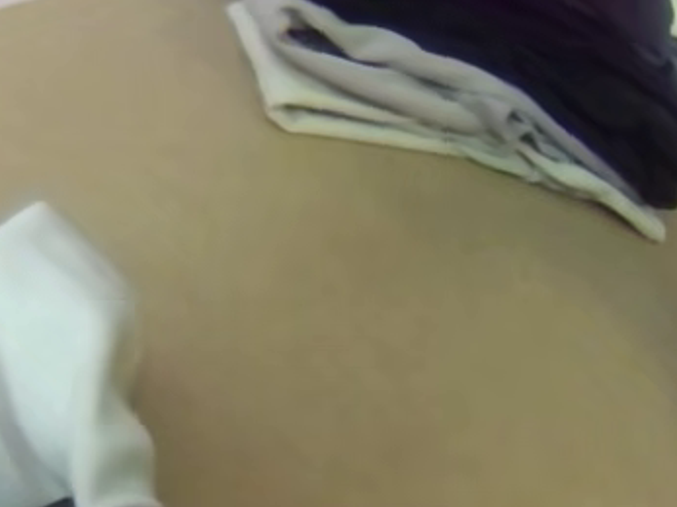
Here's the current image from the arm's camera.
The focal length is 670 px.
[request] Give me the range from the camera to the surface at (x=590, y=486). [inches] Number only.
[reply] 12.3
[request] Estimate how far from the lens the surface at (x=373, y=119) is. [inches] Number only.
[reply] 16.6
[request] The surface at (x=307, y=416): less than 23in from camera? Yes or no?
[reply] Yes
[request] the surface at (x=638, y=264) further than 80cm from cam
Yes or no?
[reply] No
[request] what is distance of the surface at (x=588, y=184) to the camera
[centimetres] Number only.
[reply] 45.5
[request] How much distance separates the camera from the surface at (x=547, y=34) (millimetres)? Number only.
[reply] 423
